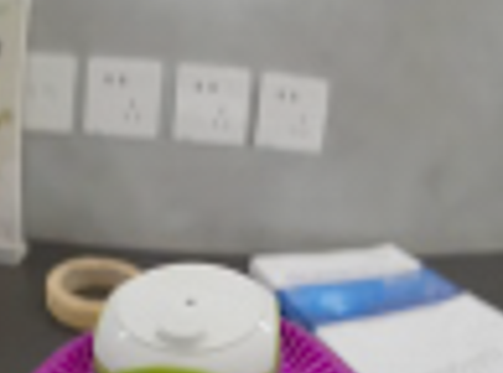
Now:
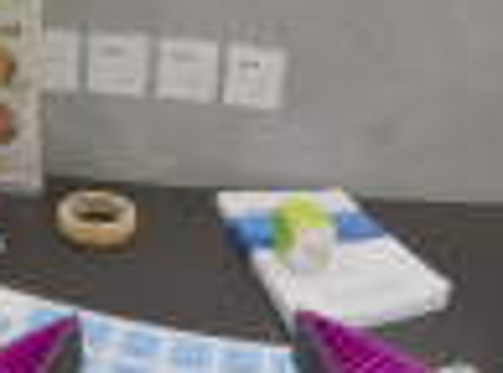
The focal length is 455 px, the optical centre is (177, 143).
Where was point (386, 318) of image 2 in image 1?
out of view
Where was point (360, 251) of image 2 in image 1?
[439, 317]
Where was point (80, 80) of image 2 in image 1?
[75, 116]
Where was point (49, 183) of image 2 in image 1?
[32, 249]
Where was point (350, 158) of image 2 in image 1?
[401, 208]
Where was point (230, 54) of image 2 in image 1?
[264, 84]
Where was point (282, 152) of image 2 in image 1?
[325, 206]
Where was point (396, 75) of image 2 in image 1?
[449, 107]
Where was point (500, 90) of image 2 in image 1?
out of view
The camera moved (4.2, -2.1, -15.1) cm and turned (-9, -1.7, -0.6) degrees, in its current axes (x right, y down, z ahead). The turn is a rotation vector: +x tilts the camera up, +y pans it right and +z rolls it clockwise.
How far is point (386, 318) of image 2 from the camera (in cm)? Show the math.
Match in image 1: out of view, so can't triangulate
Estimated depth ≈ 43.9 cm
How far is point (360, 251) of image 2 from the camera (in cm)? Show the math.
Match in image 1: (439, 317)
Lens distortion: too large to triangulate
Estimated depth ≈ 55.0 cm
